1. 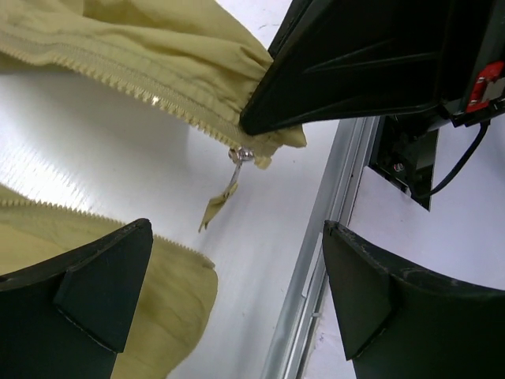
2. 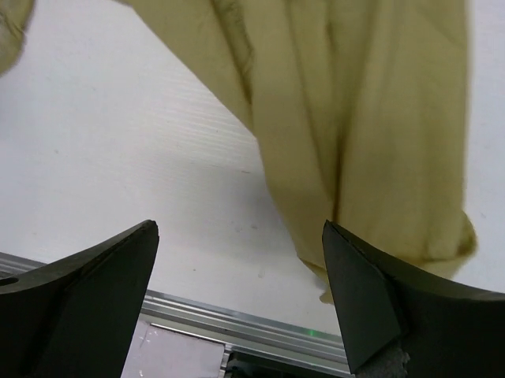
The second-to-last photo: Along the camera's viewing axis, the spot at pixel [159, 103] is 12.8 cm out.
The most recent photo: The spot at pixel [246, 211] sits 27.5 cm from the camera.
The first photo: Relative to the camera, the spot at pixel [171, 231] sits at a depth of 27.4 cm.
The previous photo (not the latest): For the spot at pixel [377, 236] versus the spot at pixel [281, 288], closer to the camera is the spot at pixel [281, 288].
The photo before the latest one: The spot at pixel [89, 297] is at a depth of 9.3 cm.
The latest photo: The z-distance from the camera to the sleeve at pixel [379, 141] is 21.9 cm.
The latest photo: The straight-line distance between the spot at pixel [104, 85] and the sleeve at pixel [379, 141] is 21.5 cm.
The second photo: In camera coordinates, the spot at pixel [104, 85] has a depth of 24.4 cm.
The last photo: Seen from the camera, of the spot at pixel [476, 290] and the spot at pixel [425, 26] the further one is the spot at pixel [425, 26].
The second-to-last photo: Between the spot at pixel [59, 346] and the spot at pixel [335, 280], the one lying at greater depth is the spot at pixel [335, 280].
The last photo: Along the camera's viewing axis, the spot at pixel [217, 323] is 33.6 cm out.
